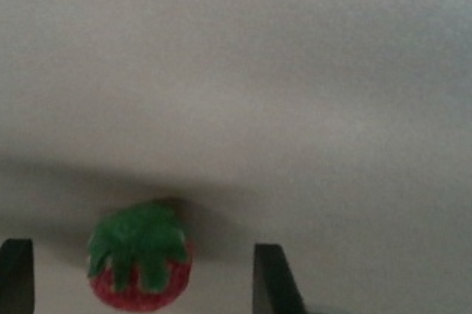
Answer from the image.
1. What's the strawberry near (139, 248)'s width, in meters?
Looks like 0.030 meters.
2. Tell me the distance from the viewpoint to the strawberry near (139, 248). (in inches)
Its depth is about 6.5 inches.
